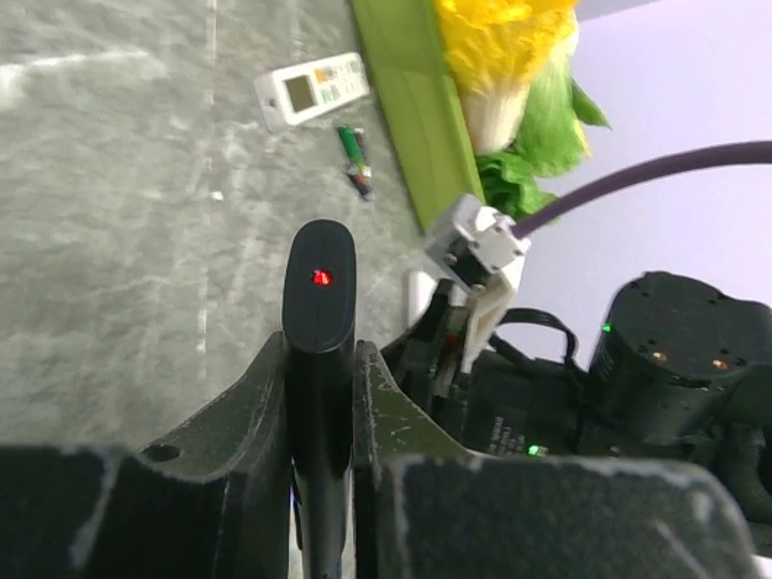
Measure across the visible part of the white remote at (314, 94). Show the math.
Real size ≈ 3.5 cm
Opposite edges: (305, 64), (321, 114)
Size in the image = sqrt((321 - 305)^2 + (114 - 64)^2) = 52 px
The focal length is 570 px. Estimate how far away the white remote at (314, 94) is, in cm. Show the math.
Distance = focal length * real size / size in the image = 570 * 3.5 / 52 = 38.4 cm
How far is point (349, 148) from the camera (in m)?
0.470
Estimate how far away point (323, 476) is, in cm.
12.9
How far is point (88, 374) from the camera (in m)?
0.230
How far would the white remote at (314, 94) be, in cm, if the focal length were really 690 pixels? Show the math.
Distance = focal length * real size / size in the image = 690 * 3.5 / 52 = 46.4 cm
